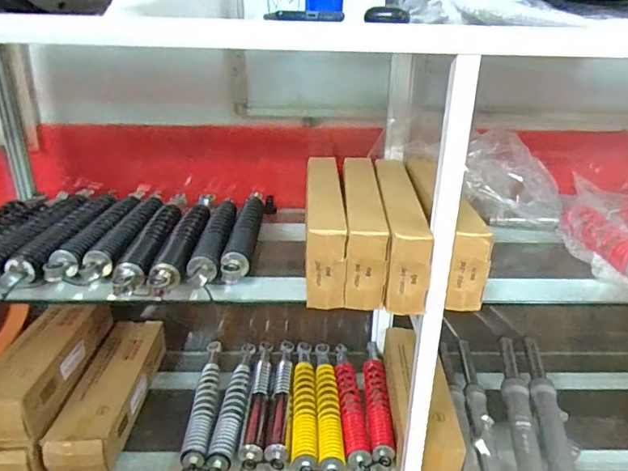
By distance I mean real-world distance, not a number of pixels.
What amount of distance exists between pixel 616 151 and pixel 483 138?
38.5 cm

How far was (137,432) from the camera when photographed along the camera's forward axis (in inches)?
40.64

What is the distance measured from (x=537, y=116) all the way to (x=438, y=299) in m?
0.60

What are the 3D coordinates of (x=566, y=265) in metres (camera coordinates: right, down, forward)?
(0.466, 0.056, 0.882)

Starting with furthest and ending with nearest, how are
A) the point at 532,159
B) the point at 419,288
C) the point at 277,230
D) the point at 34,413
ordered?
the point at 277,230, the point at 532,159, the point at 34,413, the point at 419,288

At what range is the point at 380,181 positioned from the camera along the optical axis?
32.47 inches

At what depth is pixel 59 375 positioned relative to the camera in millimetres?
864

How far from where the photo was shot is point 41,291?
2.336 ft

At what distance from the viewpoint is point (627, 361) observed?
1.09 metres

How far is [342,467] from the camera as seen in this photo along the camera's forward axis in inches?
31.95

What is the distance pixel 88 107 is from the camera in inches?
42.34

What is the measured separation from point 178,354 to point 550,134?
3.223 feet

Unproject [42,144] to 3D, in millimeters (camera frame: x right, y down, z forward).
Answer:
(-546, -183, 987)

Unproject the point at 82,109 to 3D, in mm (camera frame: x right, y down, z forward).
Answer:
(-505, -275, 1071)

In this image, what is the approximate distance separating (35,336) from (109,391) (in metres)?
0.19

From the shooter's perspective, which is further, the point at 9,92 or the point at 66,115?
the point at 66,115

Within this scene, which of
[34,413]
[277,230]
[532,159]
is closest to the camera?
[34,413]

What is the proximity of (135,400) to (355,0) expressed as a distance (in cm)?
86.3

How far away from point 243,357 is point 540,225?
0.68 metres

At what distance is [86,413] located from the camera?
862mm

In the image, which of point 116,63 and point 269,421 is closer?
point 269,421

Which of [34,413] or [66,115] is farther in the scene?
[66,115]

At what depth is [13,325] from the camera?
956mm
